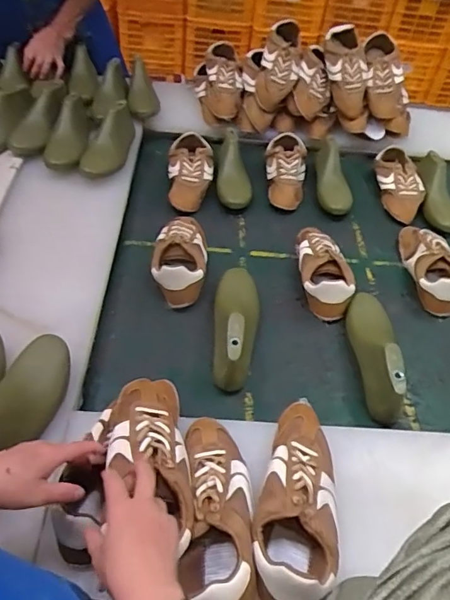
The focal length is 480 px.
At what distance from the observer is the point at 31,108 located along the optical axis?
1107 mm

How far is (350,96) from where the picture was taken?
1.232 meters

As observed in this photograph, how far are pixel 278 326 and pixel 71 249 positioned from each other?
16.72 inches

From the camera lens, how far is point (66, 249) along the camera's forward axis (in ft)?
3.011

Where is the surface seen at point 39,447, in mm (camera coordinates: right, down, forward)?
(-191, 151, 489)

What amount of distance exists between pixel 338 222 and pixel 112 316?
1.890ft

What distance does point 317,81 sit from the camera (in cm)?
123.2

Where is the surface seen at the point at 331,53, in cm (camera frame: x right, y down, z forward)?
(26.9, -62.4, 120.9)

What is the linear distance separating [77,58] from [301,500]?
118.8 centimetres

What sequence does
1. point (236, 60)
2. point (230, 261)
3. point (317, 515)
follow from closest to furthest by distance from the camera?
1. point (317, 515)
2. point (230, 261)
3. point (236, 60)

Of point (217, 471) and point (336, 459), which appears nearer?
point (217, 471)

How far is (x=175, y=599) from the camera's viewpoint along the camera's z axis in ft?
1.270

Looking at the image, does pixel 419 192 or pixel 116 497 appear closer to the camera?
pixel 116 497

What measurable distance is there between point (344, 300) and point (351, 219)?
0.305 metres

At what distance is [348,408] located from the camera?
78.3cm

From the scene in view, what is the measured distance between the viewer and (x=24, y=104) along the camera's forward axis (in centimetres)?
107.8

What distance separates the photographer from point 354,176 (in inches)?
48.04

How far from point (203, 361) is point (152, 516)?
15.22 inches

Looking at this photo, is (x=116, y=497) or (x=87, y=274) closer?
(x=116, y=497)

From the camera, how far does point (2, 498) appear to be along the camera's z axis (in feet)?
1.480

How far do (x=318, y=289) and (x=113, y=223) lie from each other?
43.9 centimetres

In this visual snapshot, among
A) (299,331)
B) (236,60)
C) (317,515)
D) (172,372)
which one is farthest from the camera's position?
(236,60)

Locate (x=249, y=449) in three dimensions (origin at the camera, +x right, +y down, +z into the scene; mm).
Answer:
(36, 219, 698)
